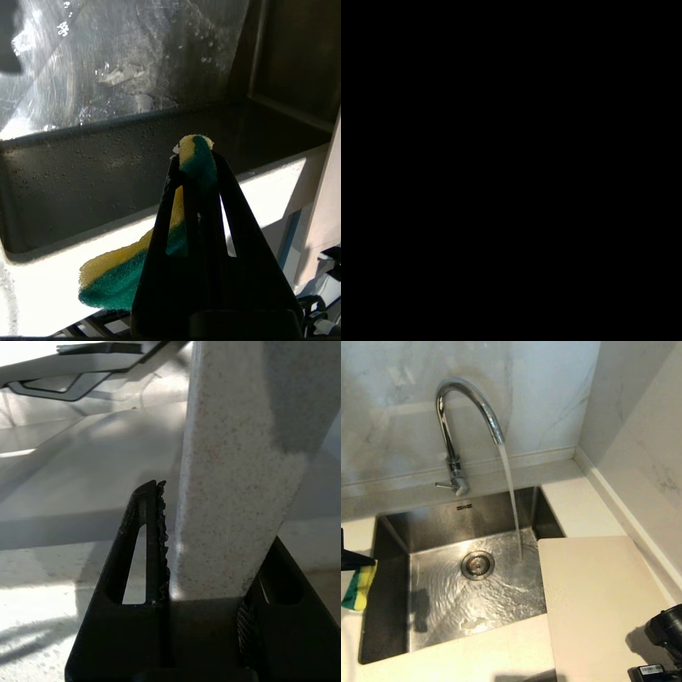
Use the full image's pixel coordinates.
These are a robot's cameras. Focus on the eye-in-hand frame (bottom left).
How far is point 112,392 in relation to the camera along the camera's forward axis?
3.012 feet

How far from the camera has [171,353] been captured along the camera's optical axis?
734mm

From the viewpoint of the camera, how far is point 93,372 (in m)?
0.70

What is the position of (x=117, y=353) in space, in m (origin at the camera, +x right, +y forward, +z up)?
(-0.099, 0.664, 0.293)

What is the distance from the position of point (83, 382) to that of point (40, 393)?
0.10 m

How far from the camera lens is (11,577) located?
0.527 feet

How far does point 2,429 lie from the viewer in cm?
89.2

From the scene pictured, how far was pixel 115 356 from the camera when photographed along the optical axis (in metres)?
0.67

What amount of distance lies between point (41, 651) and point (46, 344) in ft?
2.13

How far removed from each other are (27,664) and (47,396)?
68.9 centimetres

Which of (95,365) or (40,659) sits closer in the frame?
(40,659)

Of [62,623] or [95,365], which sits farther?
[95,365]

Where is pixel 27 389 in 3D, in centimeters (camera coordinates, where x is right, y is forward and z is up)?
(-29.5, 73.6, 25.3)

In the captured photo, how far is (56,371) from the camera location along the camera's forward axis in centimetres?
70.1

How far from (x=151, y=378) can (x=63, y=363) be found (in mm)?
274

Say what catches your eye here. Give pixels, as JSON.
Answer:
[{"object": "board", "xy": [239, 471]}]

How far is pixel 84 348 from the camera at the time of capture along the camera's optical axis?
659mm
